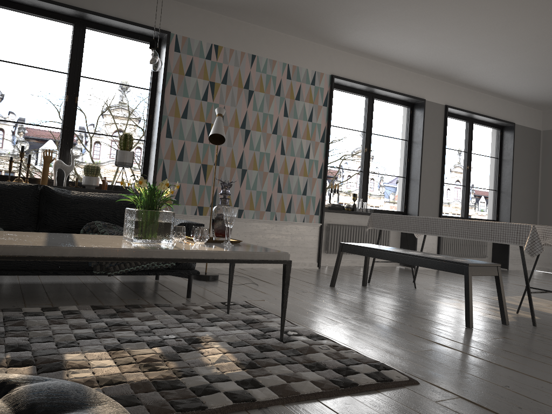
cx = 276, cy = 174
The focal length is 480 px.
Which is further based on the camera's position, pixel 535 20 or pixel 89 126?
pixel 89 126

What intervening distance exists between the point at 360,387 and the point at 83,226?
2.62 m

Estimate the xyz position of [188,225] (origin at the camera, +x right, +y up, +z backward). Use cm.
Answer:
(-68, -40, -373)

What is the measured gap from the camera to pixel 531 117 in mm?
8894

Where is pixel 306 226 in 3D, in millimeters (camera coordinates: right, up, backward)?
(400, -679, -6263)

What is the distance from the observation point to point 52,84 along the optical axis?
33.0 meters

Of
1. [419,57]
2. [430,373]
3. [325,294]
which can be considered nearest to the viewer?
[430,373]

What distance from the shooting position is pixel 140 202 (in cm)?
262

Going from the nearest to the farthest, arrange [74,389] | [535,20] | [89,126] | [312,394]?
[74,389], [312,394], [535,20], [89,126]

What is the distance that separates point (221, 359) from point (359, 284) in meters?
3.17

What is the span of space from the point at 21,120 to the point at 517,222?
3203cm

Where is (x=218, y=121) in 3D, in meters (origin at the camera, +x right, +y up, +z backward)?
(-0.56, 0.51, -4.62)

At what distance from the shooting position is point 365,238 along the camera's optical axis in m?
7.00

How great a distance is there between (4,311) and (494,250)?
26.5 feet

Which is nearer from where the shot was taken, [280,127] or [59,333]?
[59,333]

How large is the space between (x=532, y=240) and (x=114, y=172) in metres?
34.2

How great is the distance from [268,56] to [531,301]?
397 cm

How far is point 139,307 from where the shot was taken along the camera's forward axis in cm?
318

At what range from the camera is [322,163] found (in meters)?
6.42

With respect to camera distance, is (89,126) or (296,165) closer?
(296,165)

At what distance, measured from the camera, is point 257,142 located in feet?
19.4

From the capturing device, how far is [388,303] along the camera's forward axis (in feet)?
13.7

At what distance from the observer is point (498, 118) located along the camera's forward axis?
834 centimetres
